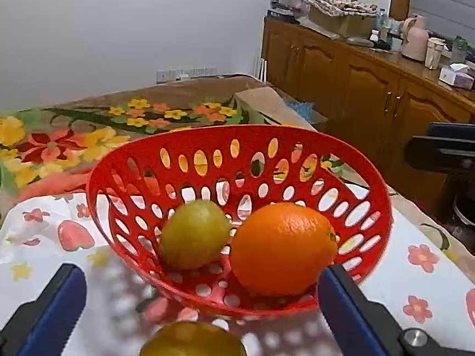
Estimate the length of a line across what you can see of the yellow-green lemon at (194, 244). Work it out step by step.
Real size ~ 6.4 cm
Edge pixels: (194, 200), (194, 270)
Apparent size = 270 - 200 = 70 px
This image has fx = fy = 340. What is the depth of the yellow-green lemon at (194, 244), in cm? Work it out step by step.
Distance from the camera = focal length * real size / apparent size = 340 * 6.4 / 70 = 31.1 cm
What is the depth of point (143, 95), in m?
1.36
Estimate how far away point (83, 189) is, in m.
0.85
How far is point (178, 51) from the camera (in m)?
2.10
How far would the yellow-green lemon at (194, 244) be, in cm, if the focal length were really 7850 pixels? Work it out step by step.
Distance from the camera = focal length * real size / apparent size = 7850 * 6.4 / 70 = 717.7 cm
